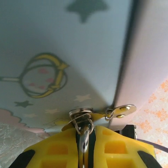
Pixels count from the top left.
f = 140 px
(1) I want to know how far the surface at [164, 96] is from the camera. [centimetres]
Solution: 65.2cm
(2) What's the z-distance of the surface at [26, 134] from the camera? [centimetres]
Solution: 18.6cm
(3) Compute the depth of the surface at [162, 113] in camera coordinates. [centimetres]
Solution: 63.4cm
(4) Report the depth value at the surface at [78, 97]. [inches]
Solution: 2.4in
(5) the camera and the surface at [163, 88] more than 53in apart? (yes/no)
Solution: no
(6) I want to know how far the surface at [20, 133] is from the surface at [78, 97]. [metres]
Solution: 0.149m
